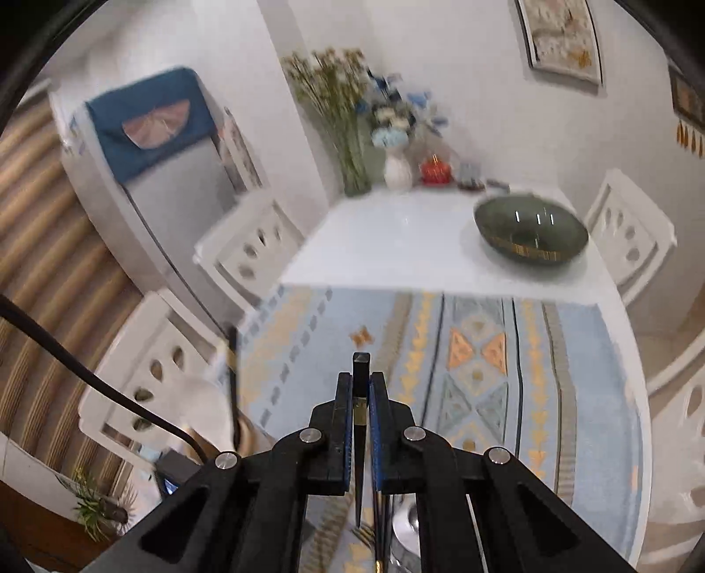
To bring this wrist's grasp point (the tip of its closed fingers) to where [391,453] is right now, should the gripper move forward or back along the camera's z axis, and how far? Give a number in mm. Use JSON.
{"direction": "back", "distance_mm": 58}

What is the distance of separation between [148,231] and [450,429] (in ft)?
3.601

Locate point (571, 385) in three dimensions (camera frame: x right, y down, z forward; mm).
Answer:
(313, 106, 289)

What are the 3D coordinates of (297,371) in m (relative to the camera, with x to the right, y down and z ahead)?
(-0.094, 0.097, 0.436)

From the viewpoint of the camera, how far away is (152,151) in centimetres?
66.1

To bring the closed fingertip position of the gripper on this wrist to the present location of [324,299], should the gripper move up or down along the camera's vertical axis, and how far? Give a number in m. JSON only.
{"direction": "up", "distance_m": 0.064}

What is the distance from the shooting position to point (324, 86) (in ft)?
1.969

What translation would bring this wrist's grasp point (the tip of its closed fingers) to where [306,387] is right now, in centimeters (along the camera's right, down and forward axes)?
(-7.7, 8.1, 28.2)

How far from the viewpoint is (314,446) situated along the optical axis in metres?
0.072

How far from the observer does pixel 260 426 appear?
0.376 metres

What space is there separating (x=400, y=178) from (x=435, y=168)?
0.118 m

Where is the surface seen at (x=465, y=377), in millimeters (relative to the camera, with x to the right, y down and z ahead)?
(157, 91, 353)

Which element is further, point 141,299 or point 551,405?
point 141,299

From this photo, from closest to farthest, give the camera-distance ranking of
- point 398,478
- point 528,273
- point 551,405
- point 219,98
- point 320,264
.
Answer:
point 398,478 < point 551,405 < point 528,273 < point 320,264 < point 219,98

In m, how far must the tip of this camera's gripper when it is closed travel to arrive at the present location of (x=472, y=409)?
0.262

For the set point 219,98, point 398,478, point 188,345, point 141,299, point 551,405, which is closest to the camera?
point 398,478

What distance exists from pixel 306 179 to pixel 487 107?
638 mm

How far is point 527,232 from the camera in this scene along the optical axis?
1.726ft

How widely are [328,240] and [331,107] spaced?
45.2 centimetres

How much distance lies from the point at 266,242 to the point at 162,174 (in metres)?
0.584

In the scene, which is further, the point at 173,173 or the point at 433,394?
the point at 173,173

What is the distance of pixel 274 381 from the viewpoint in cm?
43.0

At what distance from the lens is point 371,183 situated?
918mm

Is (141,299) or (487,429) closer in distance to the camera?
(487,429)

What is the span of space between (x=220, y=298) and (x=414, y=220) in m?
0.910

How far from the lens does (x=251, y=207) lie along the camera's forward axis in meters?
0.686

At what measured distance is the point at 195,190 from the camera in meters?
0.908
